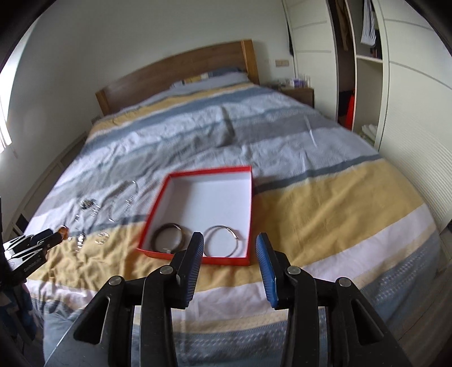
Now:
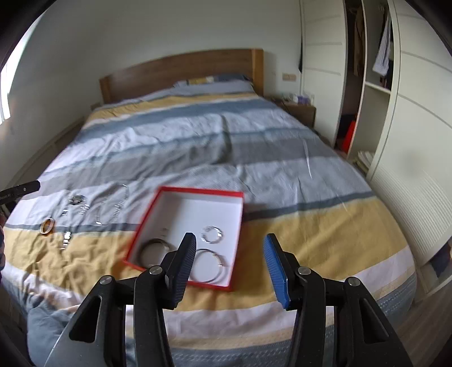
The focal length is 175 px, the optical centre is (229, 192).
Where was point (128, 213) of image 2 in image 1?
[139, 206]
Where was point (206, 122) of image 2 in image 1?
[207, 114]
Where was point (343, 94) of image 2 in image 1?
[337, 70]
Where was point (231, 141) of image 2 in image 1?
[233, 126]
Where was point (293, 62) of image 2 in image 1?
[284, 47]
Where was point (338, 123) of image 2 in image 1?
[338, 100]
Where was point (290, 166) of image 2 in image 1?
[294, 139]
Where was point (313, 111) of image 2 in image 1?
[311, 93]
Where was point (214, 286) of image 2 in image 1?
[232, 259]
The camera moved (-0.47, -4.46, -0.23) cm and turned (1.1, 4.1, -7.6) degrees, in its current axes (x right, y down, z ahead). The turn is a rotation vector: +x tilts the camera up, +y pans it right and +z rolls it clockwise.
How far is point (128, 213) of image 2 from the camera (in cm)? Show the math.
In image 1: (139, 206)
Lens distortion: too large to triangulate
Depth by eye ≈ 39.1 cm
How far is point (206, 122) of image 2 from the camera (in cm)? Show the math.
In image 1: (207, 114)
Lens distortion: too large to triangulate
Depth by eye ≈ 82.3 cm
